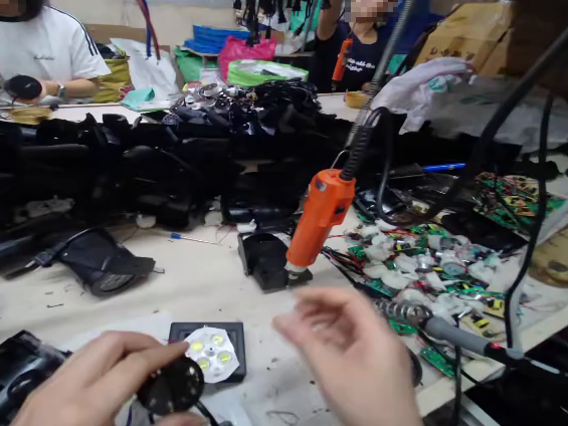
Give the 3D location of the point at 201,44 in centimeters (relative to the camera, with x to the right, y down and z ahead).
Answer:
(-68.5, -184.1, 240.0)

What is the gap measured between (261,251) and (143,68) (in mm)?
2758

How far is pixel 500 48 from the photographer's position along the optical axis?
125.1cm

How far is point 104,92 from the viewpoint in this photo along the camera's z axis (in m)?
1.52

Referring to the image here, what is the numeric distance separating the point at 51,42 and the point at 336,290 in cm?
126.4

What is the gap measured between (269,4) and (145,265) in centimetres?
87.0

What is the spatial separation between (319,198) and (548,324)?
1.405 ft

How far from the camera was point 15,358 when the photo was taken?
306 mm

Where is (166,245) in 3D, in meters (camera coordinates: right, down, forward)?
(-0.188, 0.069, 0.490)

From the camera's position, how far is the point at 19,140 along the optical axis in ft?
1.83

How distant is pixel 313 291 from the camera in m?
0.27

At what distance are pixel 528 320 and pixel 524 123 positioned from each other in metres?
0.74

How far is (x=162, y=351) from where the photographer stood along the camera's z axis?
0.713ft

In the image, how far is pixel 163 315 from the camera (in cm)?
39.0

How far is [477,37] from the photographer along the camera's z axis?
1285 mm

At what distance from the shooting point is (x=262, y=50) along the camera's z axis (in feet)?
6.92

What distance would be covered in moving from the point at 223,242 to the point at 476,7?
1.56 meters

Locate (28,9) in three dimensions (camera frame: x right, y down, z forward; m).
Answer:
(-0.749, -0.791, 0.770)
